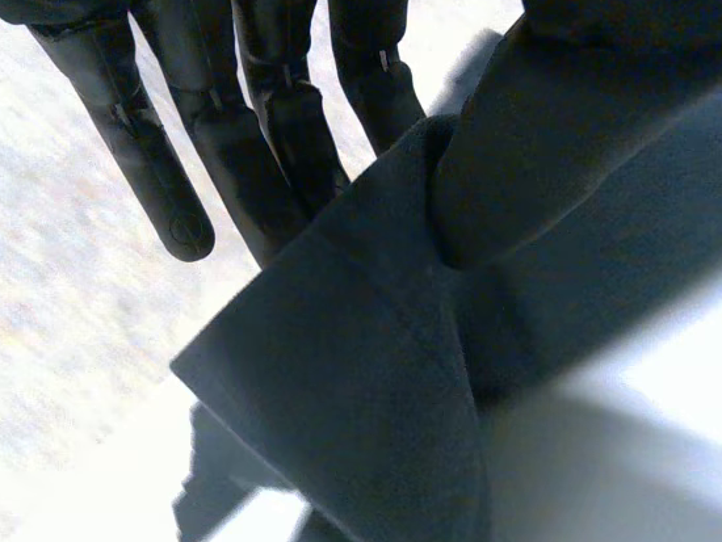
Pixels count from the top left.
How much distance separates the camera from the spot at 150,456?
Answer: 42.8 centimeters
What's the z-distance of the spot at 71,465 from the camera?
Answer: 56.2 centimeters
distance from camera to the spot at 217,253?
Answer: 61.8 centimeters
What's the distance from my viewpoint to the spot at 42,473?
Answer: 55.1 centimeters
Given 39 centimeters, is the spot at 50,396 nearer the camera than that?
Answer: no
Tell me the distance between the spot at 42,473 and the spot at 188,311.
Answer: 23.5 centimeters
